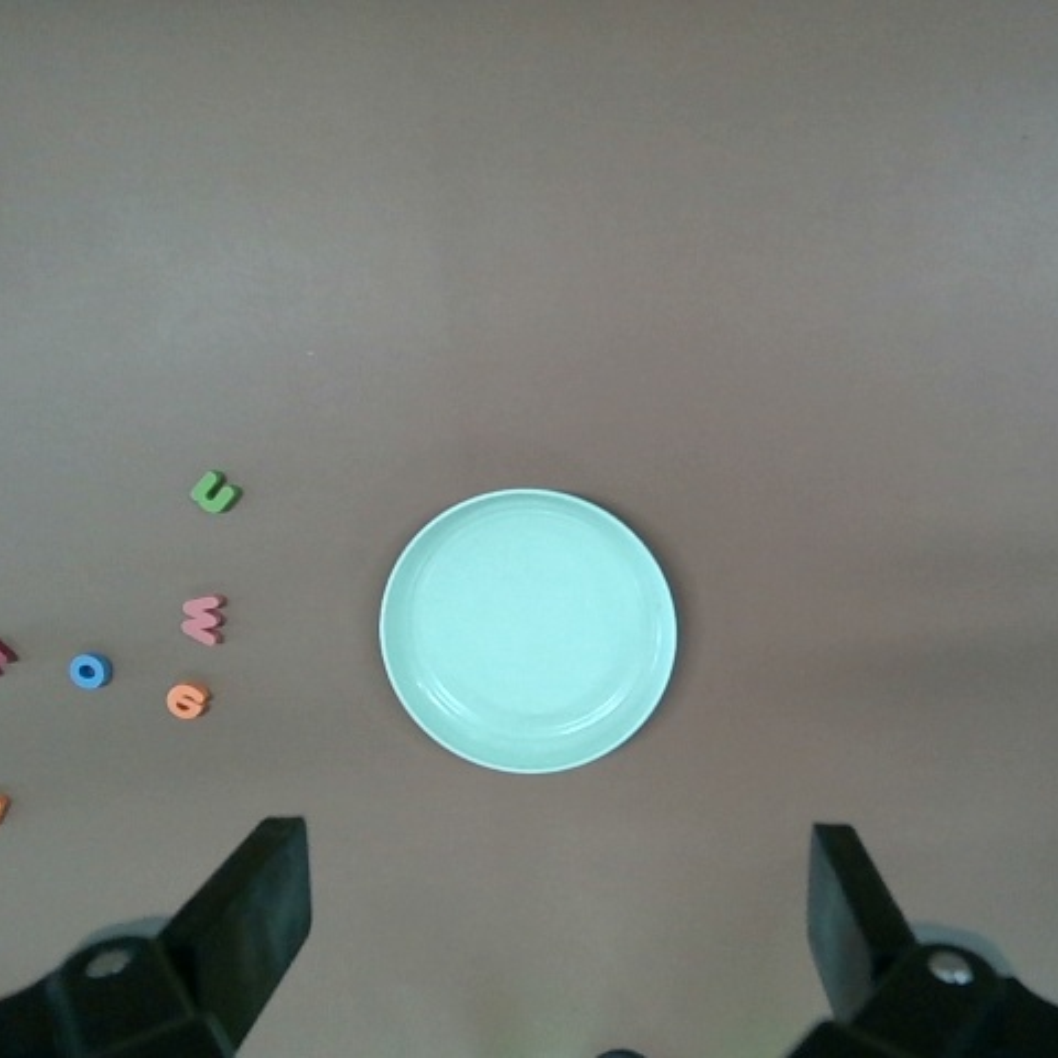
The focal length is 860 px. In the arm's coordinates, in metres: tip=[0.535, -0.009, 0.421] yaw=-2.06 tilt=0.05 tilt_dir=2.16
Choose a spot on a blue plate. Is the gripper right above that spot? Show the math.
Blue plate: at (525, 627)
Spot straight below the gripper: (613, 527)
Error right in the picture ≈ -0.062 m
Error up in the picture ≈ -0.071 m
Picture right, in the arm's axes = (cos(yaw), sin(yaw)) = (cos(-2.06), sin(-2.06)) = (-0.470, -0.883)
Picture up, in the arm's axes = (-sin(yaw), cos(yaw)) = (0.883, -0.470)
Move = error right × picture right + error up × picture up = -0.062 × (-0.470, -0.883) + (-0.071) × (0.883, -0.470) = (-0.034, 0.088) m
Goal = tip + move = (0.535, -0.009) + (-0.034, 0.088) = (0.501, 0.079) m
Distance to move = √((-0.034)² + 0.088²) = 0.094 m
Lined up (within 0.02 m)? 0.094 ≥ 0.02, so no
